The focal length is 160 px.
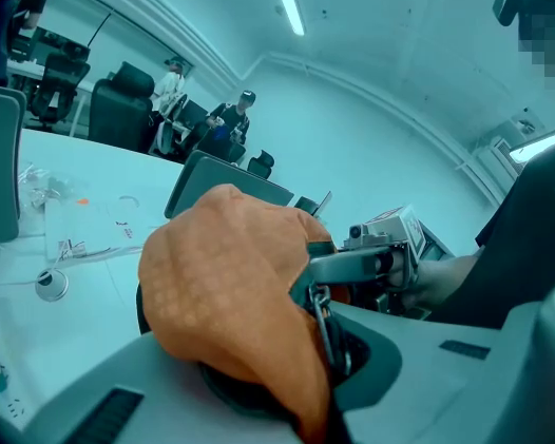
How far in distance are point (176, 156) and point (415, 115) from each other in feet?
12.611

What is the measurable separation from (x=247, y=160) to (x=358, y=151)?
5.811 feet

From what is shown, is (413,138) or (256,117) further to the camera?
(256,117)

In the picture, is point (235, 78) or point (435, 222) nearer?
point (435, 222)

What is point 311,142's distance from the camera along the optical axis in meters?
2.228

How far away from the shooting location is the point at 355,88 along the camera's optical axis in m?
1.827

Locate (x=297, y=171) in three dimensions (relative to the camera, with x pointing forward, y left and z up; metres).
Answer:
(2.333, -0.287, 0.769)

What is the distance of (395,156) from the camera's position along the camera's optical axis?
1.841 meters

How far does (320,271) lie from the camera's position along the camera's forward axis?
13.0 centimetres

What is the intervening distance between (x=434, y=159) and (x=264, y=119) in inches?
110.28

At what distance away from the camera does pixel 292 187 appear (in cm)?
236.7

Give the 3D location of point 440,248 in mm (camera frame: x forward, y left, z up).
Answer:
(1757, -2550, -432)

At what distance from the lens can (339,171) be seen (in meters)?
2.129

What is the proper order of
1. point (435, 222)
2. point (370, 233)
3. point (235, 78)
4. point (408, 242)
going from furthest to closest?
point (235, 78)
point (435, 222)
point (370, 233)
point (408, 242)

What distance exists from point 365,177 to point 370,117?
975 millimetres

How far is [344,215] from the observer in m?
2.141

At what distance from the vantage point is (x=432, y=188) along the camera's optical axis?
1.677 metres
